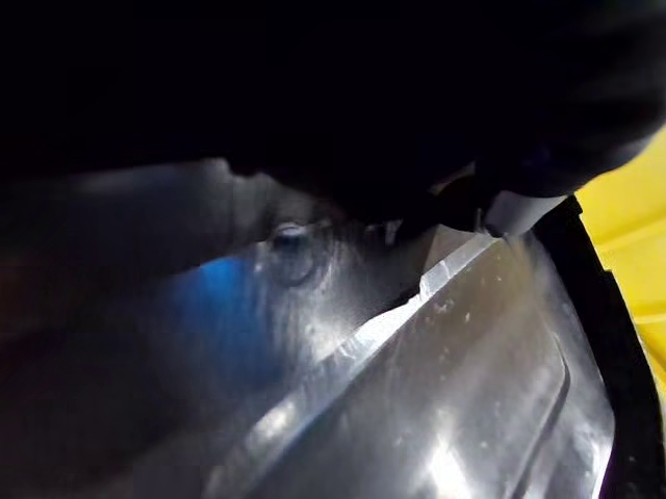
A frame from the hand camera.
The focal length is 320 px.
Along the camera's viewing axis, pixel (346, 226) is 84 millimetres out.
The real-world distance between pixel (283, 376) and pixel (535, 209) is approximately 61 millimetres.
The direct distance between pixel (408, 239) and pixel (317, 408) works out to 52 millimetres.
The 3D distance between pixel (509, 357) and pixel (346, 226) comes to 84 millimetres.
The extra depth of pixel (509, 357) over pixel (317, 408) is 52 millimetres.
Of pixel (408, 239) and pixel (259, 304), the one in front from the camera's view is pixel (259, 304).
